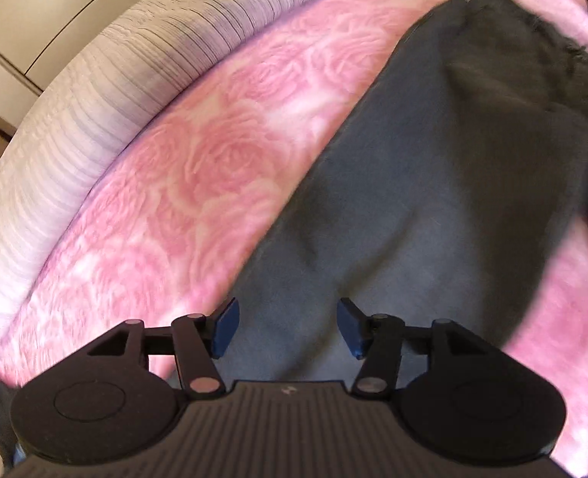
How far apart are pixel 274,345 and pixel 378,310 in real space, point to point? 2.9 inches
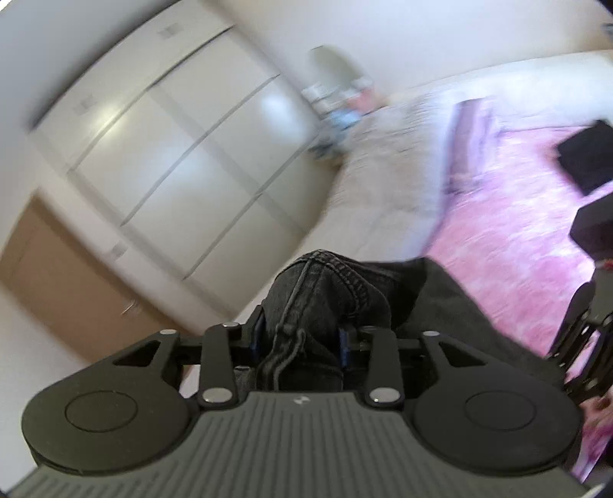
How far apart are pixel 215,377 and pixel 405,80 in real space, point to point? 69.9 inches
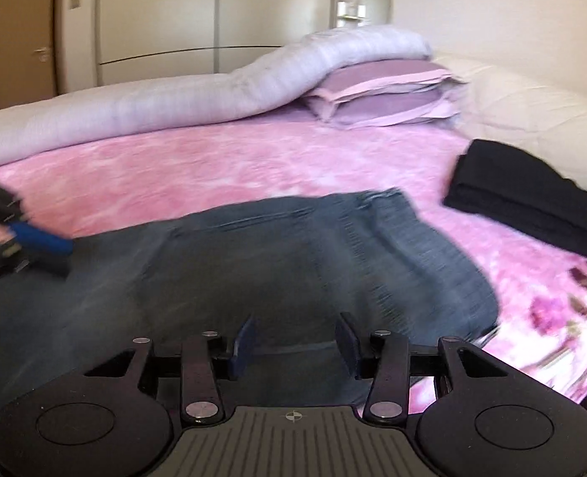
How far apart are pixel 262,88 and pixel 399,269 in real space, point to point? 27.8 inches
